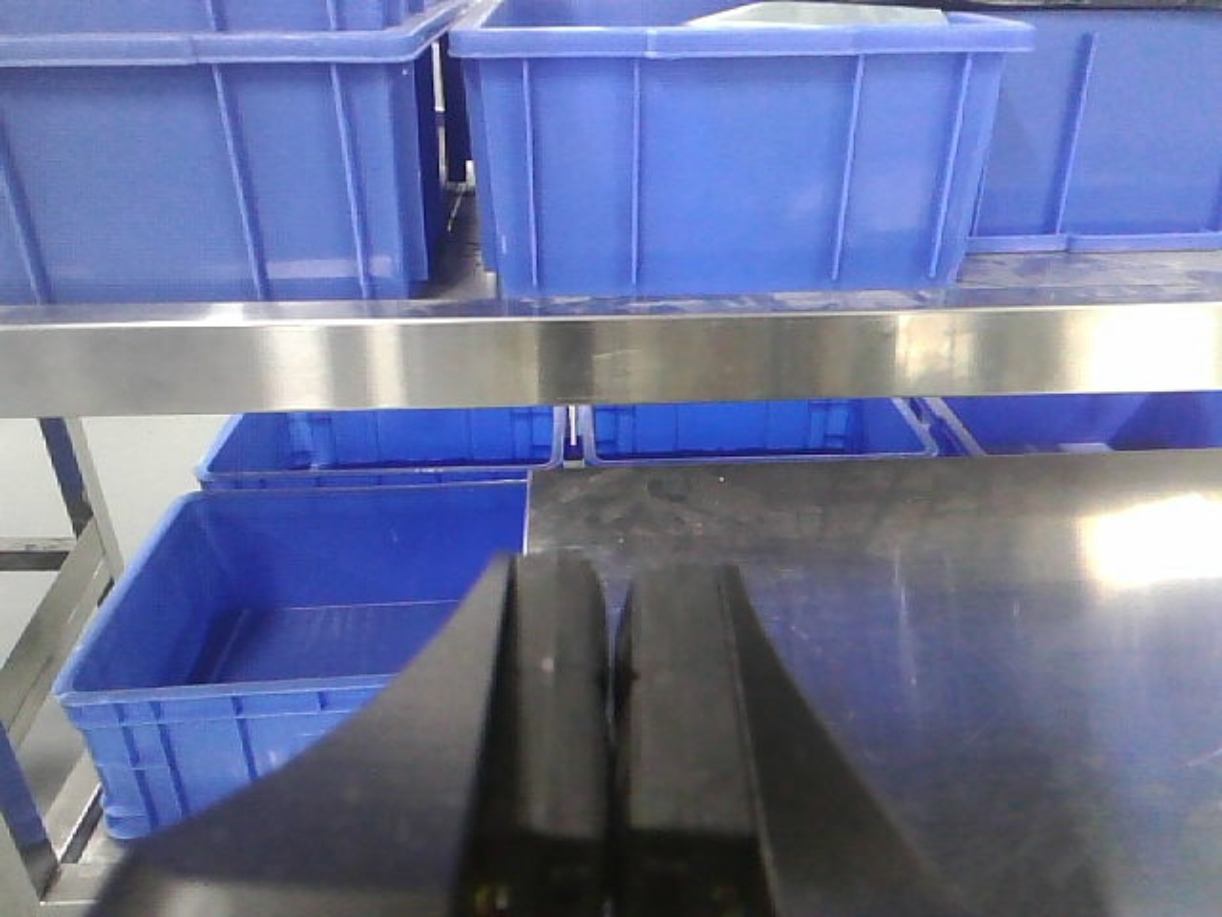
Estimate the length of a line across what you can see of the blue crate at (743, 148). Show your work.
Physical size ≈ 32.0 cm
Opposite edges: (474, 148), (984, 148)
Size in the image = 984 − 474 = 510 px
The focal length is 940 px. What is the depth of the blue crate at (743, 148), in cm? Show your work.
Depth = focal length × physical size / size in the image = 940 × 32.0 / 510 = 59.0 cm
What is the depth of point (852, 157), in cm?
59.2
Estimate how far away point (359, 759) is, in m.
0.073
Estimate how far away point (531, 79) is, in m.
0.563
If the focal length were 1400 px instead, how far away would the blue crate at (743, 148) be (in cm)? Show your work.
Depth = focal length × physical size / size in the image = 1400 × 32.0 / 510 = 87.8 cm
